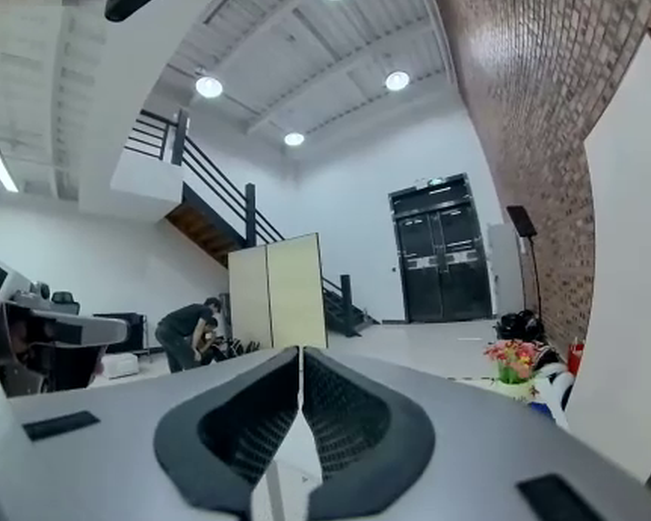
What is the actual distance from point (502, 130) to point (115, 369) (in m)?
6.282

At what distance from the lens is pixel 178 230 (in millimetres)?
4197

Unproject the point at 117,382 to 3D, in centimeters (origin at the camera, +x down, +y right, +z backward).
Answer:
(164.4, -258.2, -205.0)

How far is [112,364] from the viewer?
7.055ft

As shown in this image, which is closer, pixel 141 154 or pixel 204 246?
pixel 141 154

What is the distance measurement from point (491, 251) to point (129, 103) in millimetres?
5327

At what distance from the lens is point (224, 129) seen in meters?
5.196

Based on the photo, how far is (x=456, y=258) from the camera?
489.7 cm

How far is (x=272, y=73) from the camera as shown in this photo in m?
4.228

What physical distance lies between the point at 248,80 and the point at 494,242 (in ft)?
20.903

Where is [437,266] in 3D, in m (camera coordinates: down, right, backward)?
(0.171, 2.626, -5.137)

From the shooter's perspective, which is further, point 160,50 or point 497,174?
point 497,174

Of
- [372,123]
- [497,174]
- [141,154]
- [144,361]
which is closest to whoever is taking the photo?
[141,154]

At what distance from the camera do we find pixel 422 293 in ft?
17.404

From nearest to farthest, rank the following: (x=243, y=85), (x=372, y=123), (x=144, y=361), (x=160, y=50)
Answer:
(x=160, y=50) < (x=144, y=361) < (x=243, y=85) < (x=372, y=123)

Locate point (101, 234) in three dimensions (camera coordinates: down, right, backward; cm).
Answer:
(-36.3, -387.4, -287.9)

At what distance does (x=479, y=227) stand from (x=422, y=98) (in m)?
3.543

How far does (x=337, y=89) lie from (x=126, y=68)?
5.619 metres

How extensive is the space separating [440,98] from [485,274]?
14.805 feet

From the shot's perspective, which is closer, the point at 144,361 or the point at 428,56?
the point at 144,361

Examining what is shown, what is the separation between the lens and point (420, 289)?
5325 millimetres

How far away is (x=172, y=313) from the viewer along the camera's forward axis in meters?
2.170

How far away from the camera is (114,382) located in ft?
6.629
